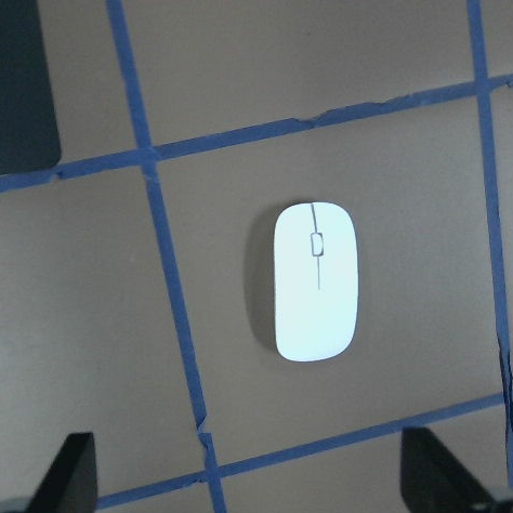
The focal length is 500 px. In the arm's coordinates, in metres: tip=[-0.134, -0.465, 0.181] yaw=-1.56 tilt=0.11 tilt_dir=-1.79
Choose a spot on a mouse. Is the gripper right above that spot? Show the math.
Mouse: pixel (315, 240)
Where the gripper would land: (196, 312)
Error right in the image ≈ 0.080 m
Error up in the image ≈ 0.049 m
Image right, in the arm's axes = (cos(yaw), sin(yaw)) = (cos(-1.56), sin(-1.56)) = (0.011, -1.000)
Image up, in the arm's axes = (-sin(yaw), cos(yaw)) = (1.000, 0.011)
Move = error right × image right + error up × image up = 0.080 × (0.011, -1.000) + 0.049 × (1.000, 0.011) = (0.050, -0.079) m
New position = tip + move = (-0.134, -0.465) + (0.050, -0.079) = (-0.084, -0.544) m
Distance to move = √(0.050² + (-0.079)²) = 0.093 m
Lined up (within 0.02 m)? 0.093 ≥ 0.02, so no
